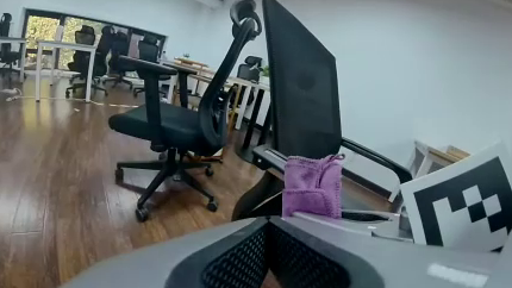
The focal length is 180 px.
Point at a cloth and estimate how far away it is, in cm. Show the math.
Position in the image: (312, 182)
Edges: (285, 184), (340, 186)
Apparent span = √((340 − 285)² + (186 − 184)²) = 55 px
Physical span ≈ 6.0 cm
Depth = focal length × physical span / apparent span = 180 × 6.0 / 55 = 19.6 cm
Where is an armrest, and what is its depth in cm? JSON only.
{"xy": [404, 175], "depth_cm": 56.0}
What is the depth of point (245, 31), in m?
0.681
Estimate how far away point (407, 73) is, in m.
1.650
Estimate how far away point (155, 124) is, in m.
0.687
